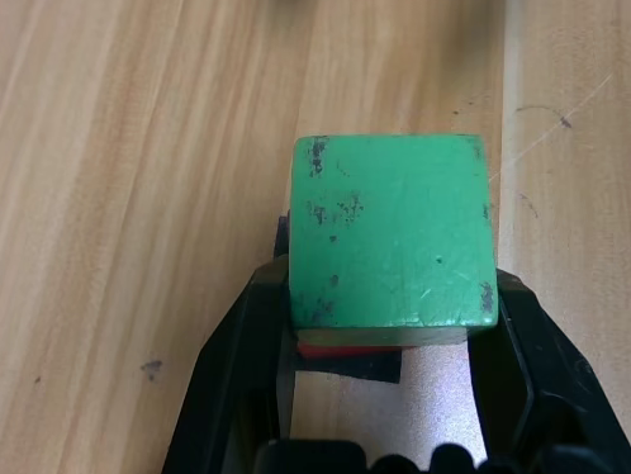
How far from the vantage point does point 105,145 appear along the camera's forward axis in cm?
19.9

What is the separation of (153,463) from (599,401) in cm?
13.6

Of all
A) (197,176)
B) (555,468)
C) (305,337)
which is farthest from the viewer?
(197,176)

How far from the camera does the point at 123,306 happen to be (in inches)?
6.97

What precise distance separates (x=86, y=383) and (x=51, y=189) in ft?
0.244

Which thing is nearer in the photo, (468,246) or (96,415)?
(468,246)

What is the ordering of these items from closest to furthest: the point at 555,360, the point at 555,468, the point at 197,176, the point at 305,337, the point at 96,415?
the point at 555,468
the point at 555,360
the point at 305,337
the point at 96,415
the point at 197,176

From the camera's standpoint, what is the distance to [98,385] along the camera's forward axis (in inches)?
6.63

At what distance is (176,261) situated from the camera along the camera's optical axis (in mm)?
182

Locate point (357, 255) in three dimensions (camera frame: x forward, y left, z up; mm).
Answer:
(94, -8, -3)

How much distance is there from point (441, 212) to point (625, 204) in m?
0.123

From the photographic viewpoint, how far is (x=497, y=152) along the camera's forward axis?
188 mm

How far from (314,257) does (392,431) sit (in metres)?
0.090

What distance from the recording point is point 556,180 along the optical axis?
183mm

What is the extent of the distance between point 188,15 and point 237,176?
0.263 ft

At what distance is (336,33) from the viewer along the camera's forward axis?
21.1cm

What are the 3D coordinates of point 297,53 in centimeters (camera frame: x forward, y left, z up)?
(20.9, 0.7, 7.5)

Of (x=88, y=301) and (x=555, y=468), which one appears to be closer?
(x=555, y=468)

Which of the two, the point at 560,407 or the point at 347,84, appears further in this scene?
the point at 347,84

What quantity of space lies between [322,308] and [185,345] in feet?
0.311

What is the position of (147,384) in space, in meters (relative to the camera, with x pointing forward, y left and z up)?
(0.168, 0.055, -0.049)

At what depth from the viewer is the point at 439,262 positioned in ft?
0.302

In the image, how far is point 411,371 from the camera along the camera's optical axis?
163 mm
